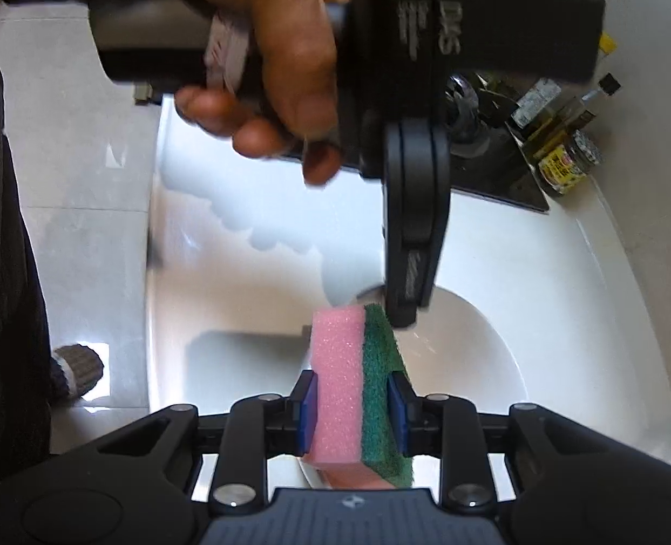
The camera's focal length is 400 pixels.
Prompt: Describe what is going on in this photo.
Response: A black gripper is holding a kitchen sponge over a round white dish on a white countertop. A person's hand grips a black device above it, and a black cooktop with bottles and a jar beside it is in the background. Part of a person's dark clothing and one foot can be seen on the left, over a tiled floor.

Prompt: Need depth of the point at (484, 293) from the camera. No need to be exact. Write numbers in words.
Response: thirty-nine centimetres

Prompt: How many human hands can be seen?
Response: Just one.

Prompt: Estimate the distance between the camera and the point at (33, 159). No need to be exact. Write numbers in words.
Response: one hundred six centimetres

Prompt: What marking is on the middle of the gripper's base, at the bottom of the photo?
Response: There is a small, light-coloured logo on it.

